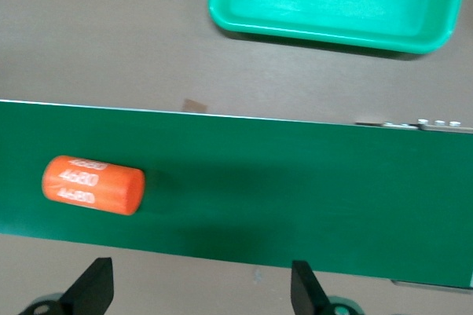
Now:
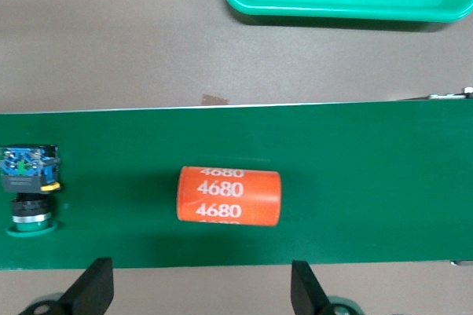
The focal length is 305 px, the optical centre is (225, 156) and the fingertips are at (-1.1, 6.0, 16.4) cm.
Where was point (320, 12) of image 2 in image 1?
[299, 34]
